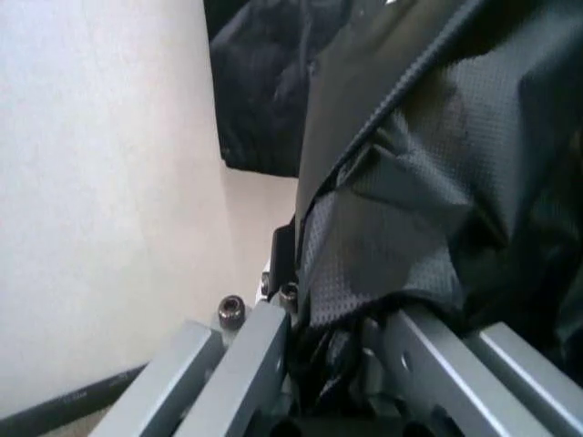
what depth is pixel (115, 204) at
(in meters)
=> 0.343 meters.
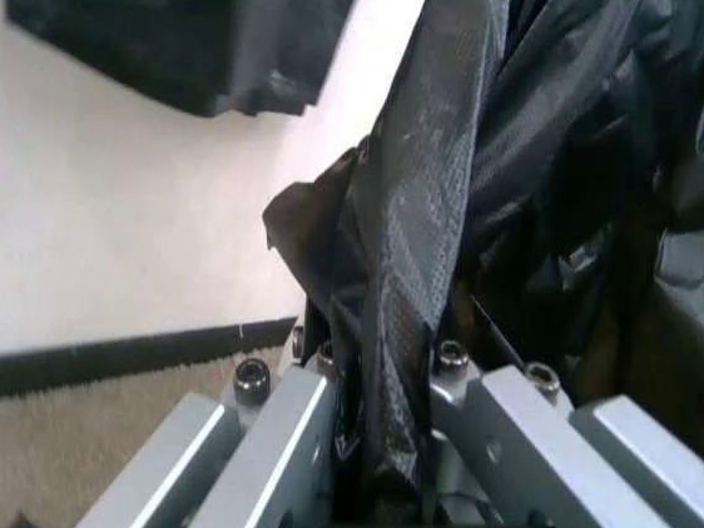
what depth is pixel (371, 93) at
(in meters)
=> 0.531 meters.
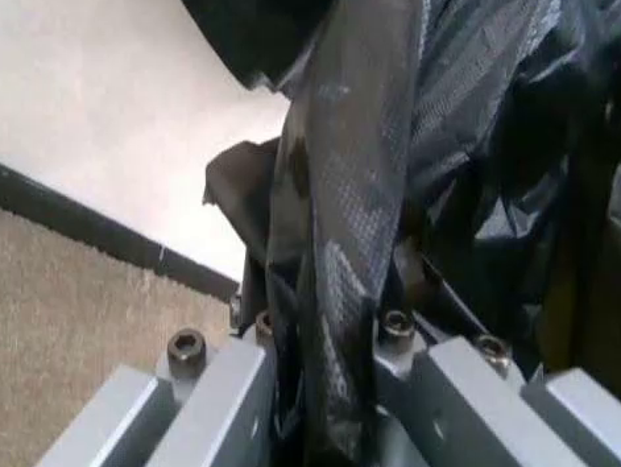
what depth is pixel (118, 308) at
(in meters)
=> 0.584 meters.
